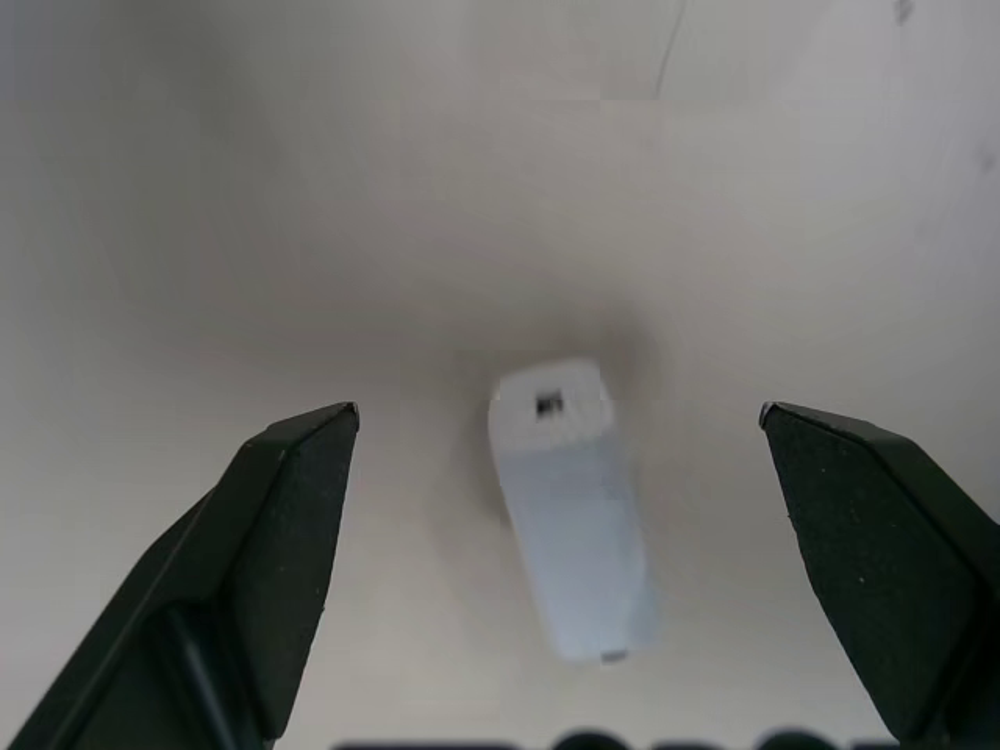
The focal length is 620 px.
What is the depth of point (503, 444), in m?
0.100
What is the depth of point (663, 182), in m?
0.112
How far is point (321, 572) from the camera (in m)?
0.085
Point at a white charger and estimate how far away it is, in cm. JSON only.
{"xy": [553, 433], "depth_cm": 9.9}
